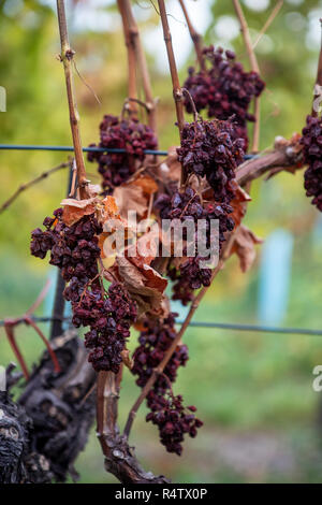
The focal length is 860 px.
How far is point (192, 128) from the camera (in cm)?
82.7
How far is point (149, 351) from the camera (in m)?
0.960
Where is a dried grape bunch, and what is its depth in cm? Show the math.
Location: (88, 286)
Edges: (56, 211), (118, 368)
Apparent span = √((118 - 56)² + (368 - 211)²) = 169 px
Real span ≈ 15.8 cm
Distance from the camera = focal length × real span / apparent span = 860 × 15.8 / 169 = 80.4 cm
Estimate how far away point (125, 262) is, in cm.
84.2
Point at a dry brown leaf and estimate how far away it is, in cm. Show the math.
Location: (141, 285)
Edges: (116, 260), (163, 307)
Apparent span = √((163 - 116)² + (307 - 260)²) = 66 px
Real span ≈ 6.6 cm
Distance from the camera = focal length × real span / apparent span = 860 × 6.6 / 66 = 86.0 cm
